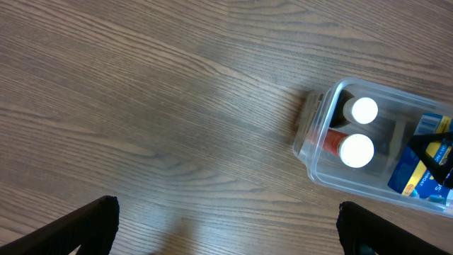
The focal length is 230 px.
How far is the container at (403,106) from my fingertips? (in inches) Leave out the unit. 16.0
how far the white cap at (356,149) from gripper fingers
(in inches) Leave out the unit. 7.3
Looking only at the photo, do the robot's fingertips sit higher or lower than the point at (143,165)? lower
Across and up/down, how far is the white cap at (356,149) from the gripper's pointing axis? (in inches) 5.0 right, 1.8 down
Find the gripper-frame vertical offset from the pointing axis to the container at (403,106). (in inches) 2.3 down
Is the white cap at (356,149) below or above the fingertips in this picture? above
